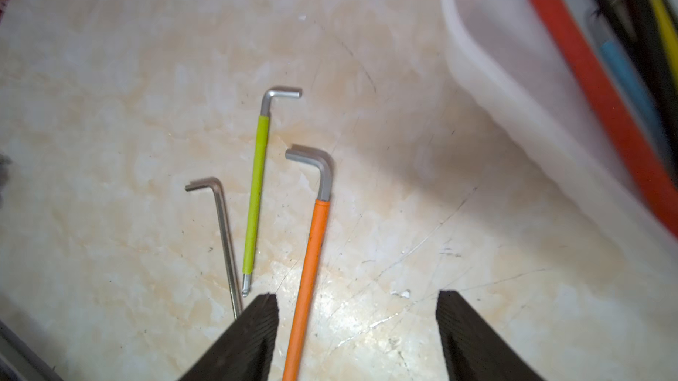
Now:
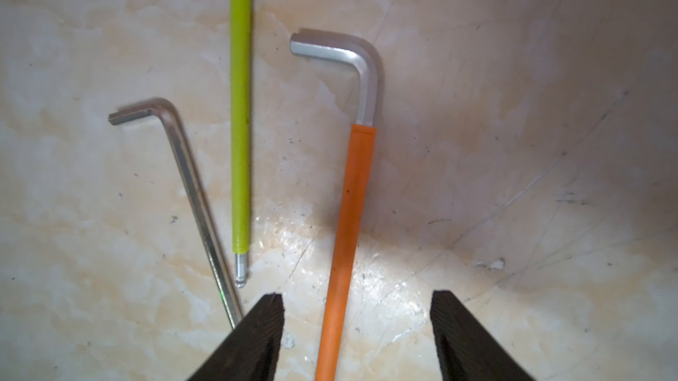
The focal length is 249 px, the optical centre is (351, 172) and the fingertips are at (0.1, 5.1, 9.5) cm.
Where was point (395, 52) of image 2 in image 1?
[343, 159]
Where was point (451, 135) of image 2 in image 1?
[374, 208]
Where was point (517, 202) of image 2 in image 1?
[415, 252]
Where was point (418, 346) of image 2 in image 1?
[355, 351]
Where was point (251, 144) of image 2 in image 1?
[260, 206]
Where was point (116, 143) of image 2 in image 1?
[186, 201]
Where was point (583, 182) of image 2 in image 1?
[455, 242]
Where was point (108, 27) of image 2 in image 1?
[193, 138]
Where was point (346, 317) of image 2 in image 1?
[308, 325]
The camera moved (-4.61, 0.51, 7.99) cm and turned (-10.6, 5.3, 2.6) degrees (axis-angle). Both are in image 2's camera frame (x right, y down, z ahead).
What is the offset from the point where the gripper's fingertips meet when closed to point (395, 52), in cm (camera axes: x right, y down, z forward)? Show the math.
In image 1: (343, 159)
Lens distortion: small
Without the rotation = (343, 159) rotated by (10.6, -5.3, -2.6) degrees = (318, 112)
Disparity in x = 318 - 395 = -77 px
Pixels from centre = 318 - 351 = -33 px
Depth = (focal length * move right - pixels from centre * move ahead) / disparity = (249 * (-4.61) - (-33) * 7.99) / (-77) = (-1147.89 - (-263.67)) / (-77) = -884.22 / (-77) = 11.5 cm
Right of the camera ≈ 2.0 cm
Down from the camera ≈ -5.2 cm
From the fingertips = (right, down, depth) - fingertips = (2.0, -5.2, 11.5) - (0.1, 5.1, 9.5) = (1.9, -10.3, 2.0) cm
Would closing now pinch that exact spot? no
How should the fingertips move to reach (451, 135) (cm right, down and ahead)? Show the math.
In image 1: (374, 208)
Lens distortion: small
Without the rotation = (374, 208) rotated by (10.6, -5.3, -2.6) degrees = (351, 161)
Disparity in x = 351 - 451 = -100 px
Pixels from centre = 351 - 351 = 0 px
Depth = (focal length * move right - pixels from centre * move ahead) / disparity = (249 * (-4.61) - 0 * 7.99) / (-100) = (-1147.89 - 0) / (-100) = -1147.89 / (-100) = 11.5 cm
Right of the camera = (x - centre x) * depth / focal length = (451 - 351) * 11.5 / 249 = 4.6 cm
Down from the camera = (y - centre y) * depth / focal length = (135 - 172) * 11.5 / 249 = -1.7 cm
From the fingertips = (right, down, depth) - fingertips = (4.6, -1.7, 11.5) - (0.1, 5.1, 9.5) = (4.5, -6.8, 2.0) cm
Would closing now pinch that exact spot? no
